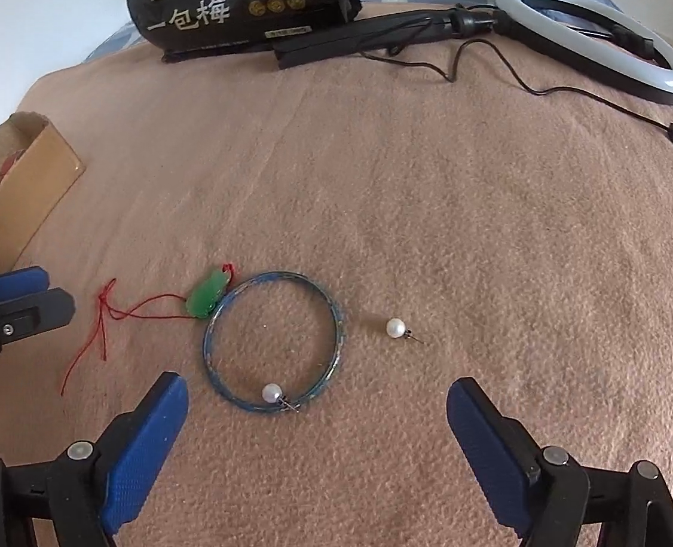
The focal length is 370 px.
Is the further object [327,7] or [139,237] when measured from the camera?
[327,7]

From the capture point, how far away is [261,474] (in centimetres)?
14.1

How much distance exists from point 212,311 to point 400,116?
6.96 inches

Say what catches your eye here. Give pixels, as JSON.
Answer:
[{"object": "blue bangle", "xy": [272, 335]}]

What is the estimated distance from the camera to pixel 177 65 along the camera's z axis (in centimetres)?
34.0

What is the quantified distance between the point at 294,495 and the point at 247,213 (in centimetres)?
15.5

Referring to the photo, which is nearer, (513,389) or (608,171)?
(513,389)

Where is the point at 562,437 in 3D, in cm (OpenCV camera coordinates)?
(10.0, 7.1, 12.7)

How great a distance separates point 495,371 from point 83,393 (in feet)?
0.719

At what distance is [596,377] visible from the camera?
136mm

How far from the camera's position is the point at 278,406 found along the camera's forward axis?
0.154m

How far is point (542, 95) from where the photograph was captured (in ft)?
0.768

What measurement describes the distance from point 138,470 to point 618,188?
277 millimetres

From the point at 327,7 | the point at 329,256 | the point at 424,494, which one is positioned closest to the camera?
the point at 424,494

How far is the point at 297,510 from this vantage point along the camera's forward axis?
132mm

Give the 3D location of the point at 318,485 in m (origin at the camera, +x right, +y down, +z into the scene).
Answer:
(-0.006, 0.089, 0.136)

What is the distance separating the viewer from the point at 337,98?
0.838 ft

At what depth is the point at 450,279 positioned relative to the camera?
0.565 feet
